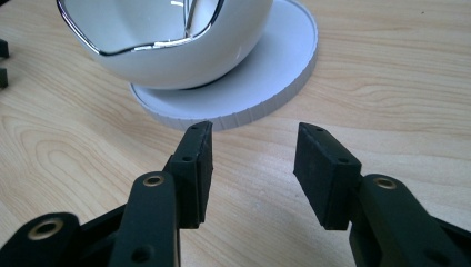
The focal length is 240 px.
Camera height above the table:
14.0cm
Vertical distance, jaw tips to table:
4.3cm
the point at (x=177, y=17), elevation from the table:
4.1cm
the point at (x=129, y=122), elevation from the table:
0.0cm
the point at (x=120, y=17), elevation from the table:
5.5cm
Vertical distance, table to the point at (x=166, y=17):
4.2cm
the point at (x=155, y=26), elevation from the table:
4.0cm
